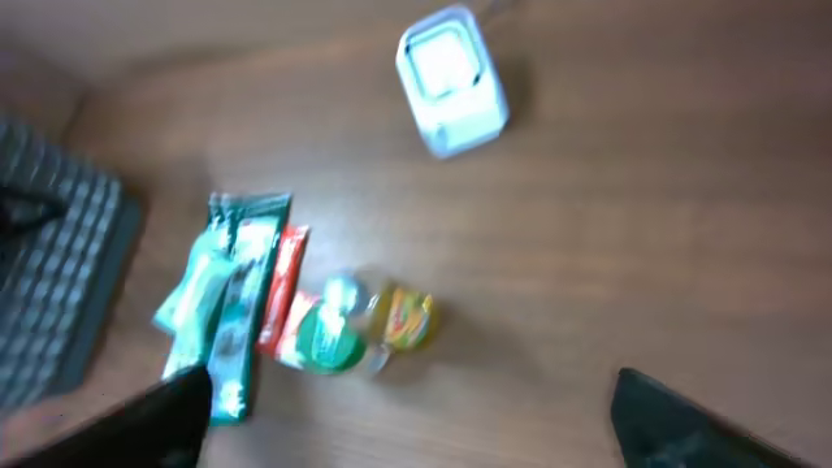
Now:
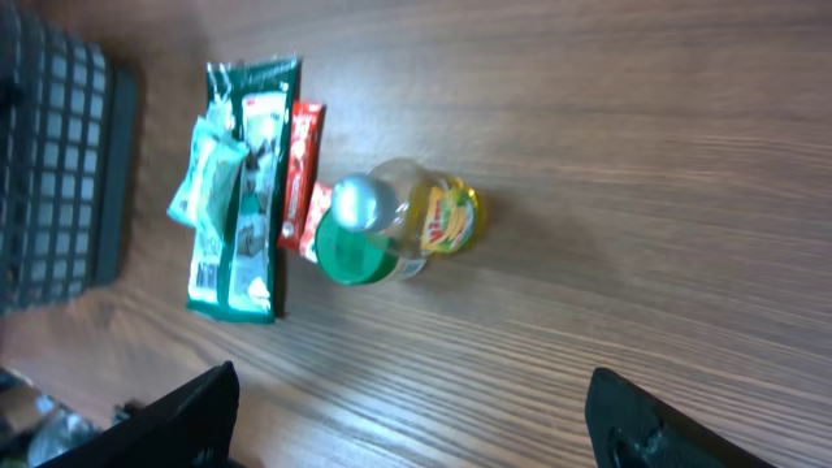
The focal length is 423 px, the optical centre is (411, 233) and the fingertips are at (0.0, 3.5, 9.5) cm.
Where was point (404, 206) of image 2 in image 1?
[376, 298]
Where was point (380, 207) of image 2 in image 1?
[358, 295]
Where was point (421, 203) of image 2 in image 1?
[388, 298]
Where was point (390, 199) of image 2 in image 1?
[365, 291]
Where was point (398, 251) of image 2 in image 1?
[367, 338]
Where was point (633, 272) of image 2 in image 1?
[549, 362]
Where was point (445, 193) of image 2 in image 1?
[406, 294]
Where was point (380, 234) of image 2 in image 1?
[355, 319]
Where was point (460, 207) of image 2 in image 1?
[417, 308]
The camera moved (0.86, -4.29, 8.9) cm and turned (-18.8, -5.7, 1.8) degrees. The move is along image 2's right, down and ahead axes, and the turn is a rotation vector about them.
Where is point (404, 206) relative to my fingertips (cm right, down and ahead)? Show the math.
In image 1: (376, 298)
Lens distortion: small
Corrected for the turn = (376, 298) rotated by (18.8, 5.7, -1.8) degrees = (418, 158)
Shift in y = 158 - 206 = -48 px
Pixels from centre = 158 - 233 = -75 px
Depth = (focal length * move down - pixels from centre * move ahead) / shift = (423 * (-4.29) - (-75) * 8.9) / (-48) = (-1814.67 - (-667.5)) / (-48) = -1147.17 / (-48) = 23.9 cm
Right of the camera = (x - centre x) * depth / focal length = (404 - 411) * 23.9 / 423 = -0.4 cm
Down from the camera = (y - centre y) * depth / focal length = (206 - 233) * 23.9 / 423 = -1.5 cm
From the fingertips = (right, down, depth) - fingertips = (-0.4, -1.5, 23.9) - (0.0, 3.5, 9.5) = (-0.4, -5.0, 14.4) cm
Would closing now pinch that exact spot? no
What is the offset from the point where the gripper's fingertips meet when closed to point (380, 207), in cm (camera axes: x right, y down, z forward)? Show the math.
In image 1: (358, 295)
Lens distortion: small
Corrected for the turn = (358, 295) rotated by (18.8, 5.7, -1.8) degrees = (400, 156)
Shift in y = 156 - 207 = -51 px
Pixels from centre = 156 - 233 = -77 px
Depth = (focal length * move down - pixels from centre * move ahead) / shift = (423 * (-4.29) - (-77) * 8.9) / (-51) = (-1814.67 - (-685.3)) / (-51) = -1129.37 / (-51) = 22.1 cm
Right of the camera = (x - centre x) * depth / focal length = (380 - 411) * 22.1 / 423 = -1.6 cm
Down from the camera = (y - centre y) * depth / focal length = (207 - 233) * 22.1 / 423 = -1.4 cm
From the fingertips = (right, down, depth) - fingertips = (-1.6, -1.4, 22.1) - (0.0, 3.5, 9.5) = (-1.6, -4.9, 12.6) cm
Would closing now pinch that exact spot? no
